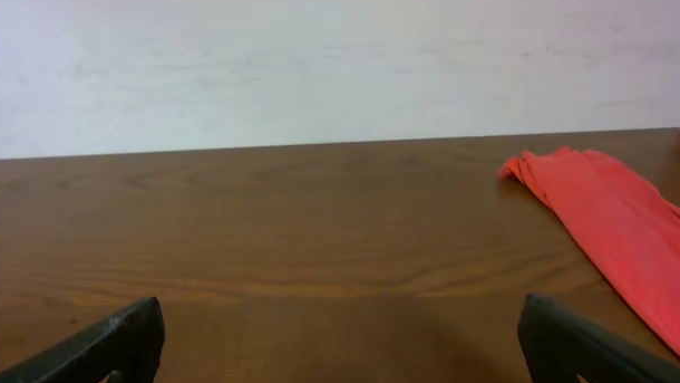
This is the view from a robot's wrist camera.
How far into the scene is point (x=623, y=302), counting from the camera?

302 mm

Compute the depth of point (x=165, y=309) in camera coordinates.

317 mm

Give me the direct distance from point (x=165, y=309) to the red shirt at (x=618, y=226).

443 mm

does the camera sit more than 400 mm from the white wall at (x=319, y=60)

yes

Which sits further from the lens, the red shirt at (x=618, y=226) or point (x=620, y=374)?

the red shirt at (x=618, y=226)

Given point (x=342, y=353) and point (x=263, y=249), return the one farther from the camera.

point (x=263, y=249)

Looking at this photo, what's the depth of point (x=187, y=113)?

591 mm

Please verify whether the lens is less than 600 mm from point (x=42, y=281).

yes

